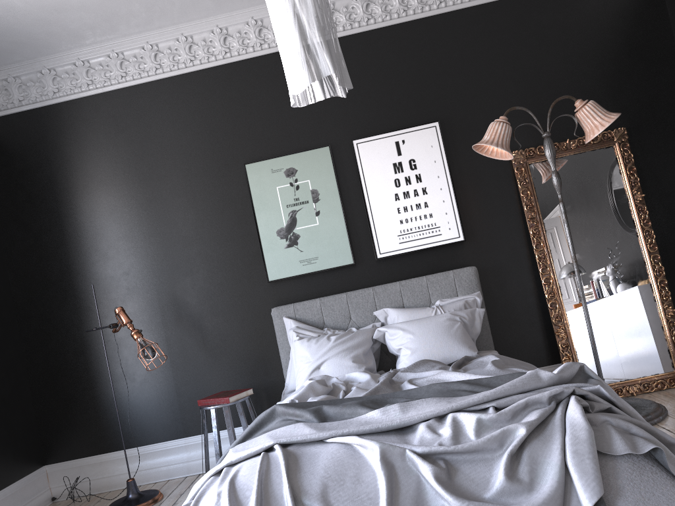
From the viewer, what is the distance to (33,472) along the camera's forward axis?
5.08 meters

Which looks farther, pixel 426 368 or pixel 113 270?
pixel 113 270

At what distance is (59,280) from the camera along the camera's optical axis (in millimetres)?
5286

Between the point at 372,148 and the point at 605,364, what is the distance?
2.65 m

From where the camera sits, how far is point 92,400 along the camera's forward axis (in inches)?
206

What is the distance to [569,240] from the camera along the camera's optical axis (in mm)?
4356

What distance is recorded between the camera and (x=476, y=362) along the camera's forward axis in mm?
3845

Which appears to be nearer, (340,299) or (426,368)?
(426,368)

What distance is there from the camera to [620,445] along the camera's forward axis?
231 cm

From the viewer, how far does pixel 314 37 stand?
1430 mm

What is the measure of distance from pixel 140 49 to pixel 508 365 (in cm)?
412

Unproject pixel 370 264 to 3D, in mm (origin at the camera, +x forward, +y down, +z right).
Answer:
(5121, -1, 286)

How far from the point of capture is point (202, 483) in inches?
110

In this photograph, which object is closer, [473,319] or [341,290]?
[473,319]

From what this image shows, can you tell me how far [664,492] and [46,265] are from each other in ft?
16.5

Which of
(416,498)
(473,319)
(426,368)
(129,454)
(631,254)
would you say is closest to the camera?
(416,498)

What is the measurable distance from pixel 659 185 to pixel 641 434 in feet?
10.8

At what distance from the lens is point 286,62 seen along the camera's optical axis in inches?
57.8

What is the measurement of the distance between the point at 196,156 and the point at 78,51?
1402 mm

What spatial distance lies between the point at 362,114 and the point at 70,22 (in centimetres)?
251

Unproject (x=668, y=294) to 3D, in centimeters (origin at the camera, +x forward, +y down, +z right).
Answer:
(479, 25, 271)

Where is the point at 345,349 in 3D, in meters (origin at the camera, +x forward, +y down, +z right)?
(4.42, 0.64, 0.06)

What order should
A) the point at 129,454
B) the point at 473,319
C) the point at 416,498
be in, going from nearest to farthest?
the point at 416,498 < the point at 473,319 < the point at 129,454
